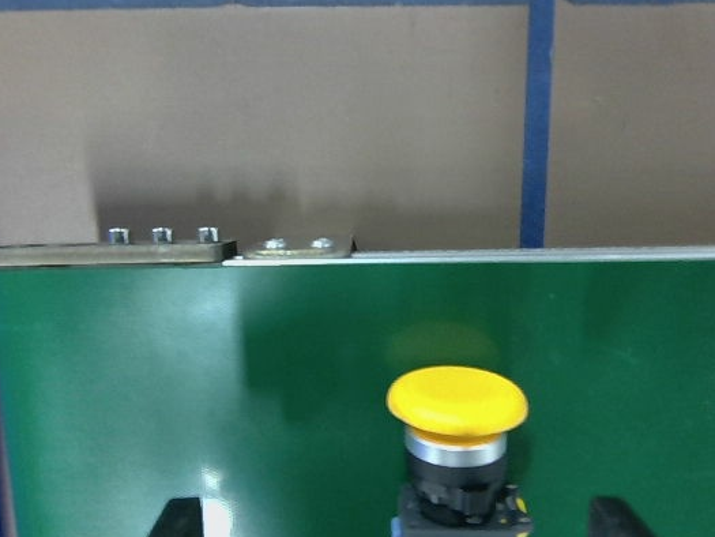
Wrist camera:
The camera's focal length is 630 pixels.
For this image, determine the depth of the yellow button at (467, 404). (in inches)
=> around 7.3 in
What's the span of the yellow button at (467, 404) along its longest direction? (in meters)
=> around 0.043 m
